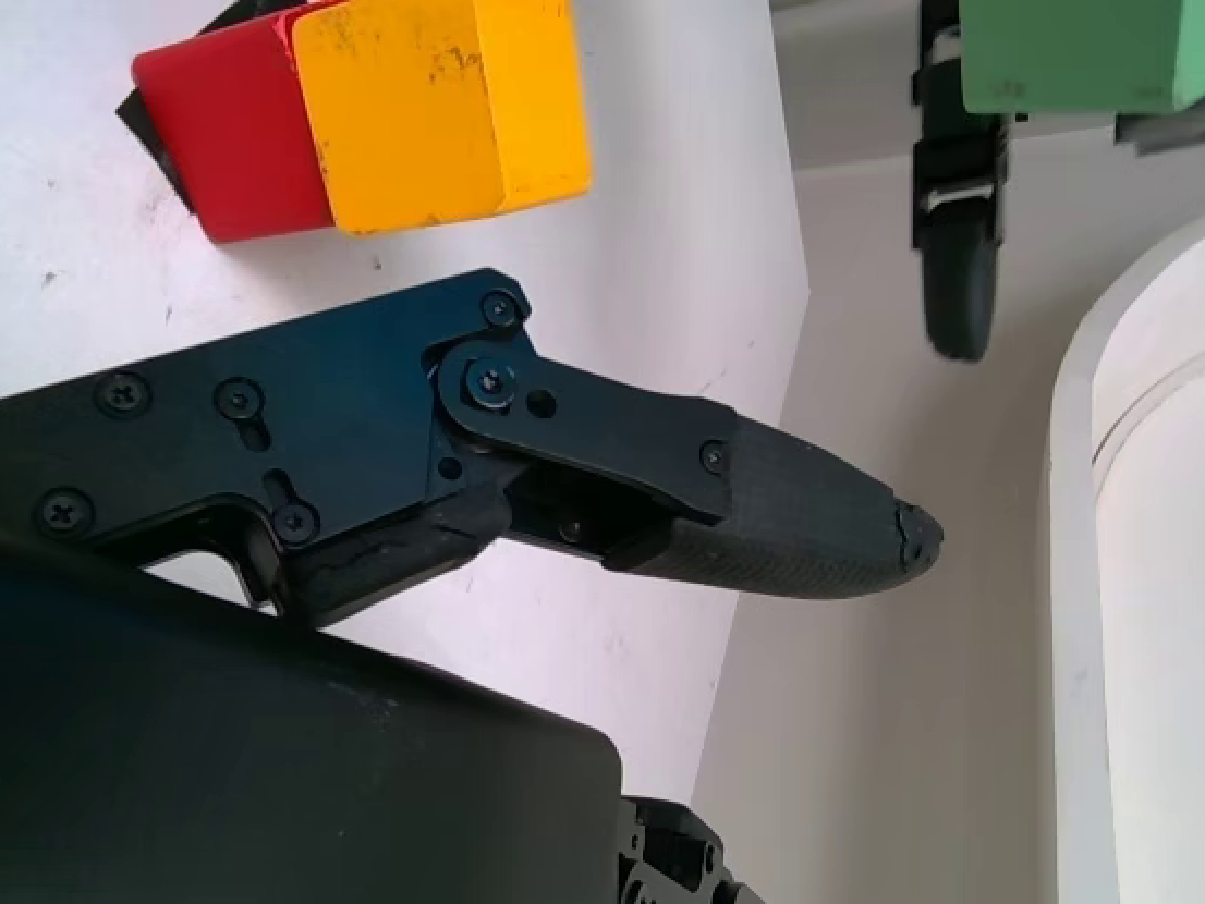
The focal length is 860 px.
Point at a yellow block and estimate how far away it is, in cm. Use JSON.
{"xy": [445, 103], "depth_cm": 18.1}
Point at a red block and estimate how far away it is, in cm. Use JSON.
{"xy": [221, 92], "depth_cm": 20.5}
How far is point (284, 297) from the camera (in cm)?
26.7
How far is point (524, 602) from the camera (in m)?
0.433
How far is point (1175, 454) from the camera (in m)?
1.175
